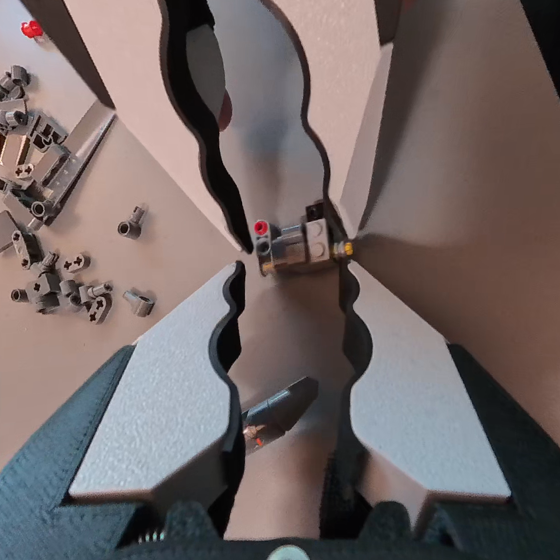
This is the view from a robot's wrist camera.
Q1. What is the direct line distance between the spot at pixel (91, 469) and the spot at pixel (275, 429)?
A: 20 cm
B: 9 cm
A1. B

Q2. Give the 3D distance separating the spot at pixel (10, 320) and the spot at pixel (470, 333).
A: 46 cm
B: 24 cm
A2. B

Q3. depth of the spot at pixel (275, 429)
A: 15 cm
B: 129 cm
C: 62 cm
D: 30 cm
A3. A

Q4. What distance separates the spot at pixel (468, 263) from the camera?
A: 14 cm
B: 10 cm
A4. A

